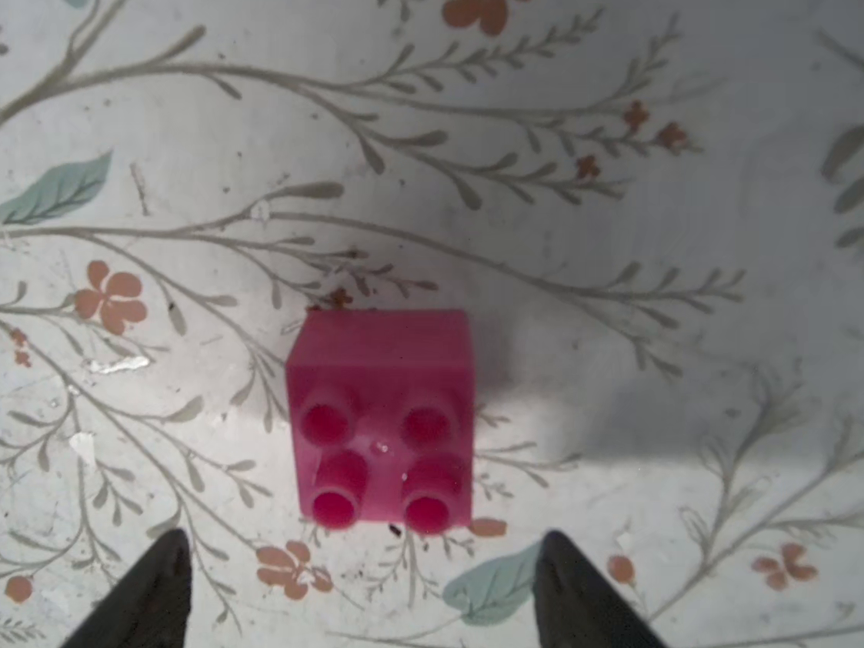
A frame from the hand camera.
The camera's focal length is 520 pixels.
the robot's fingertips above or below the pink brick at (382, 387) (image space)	below
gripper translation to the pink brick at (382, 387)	right by 0.2 centimetres, up by 3.4 centimetres and forward by 0.3 centimetres
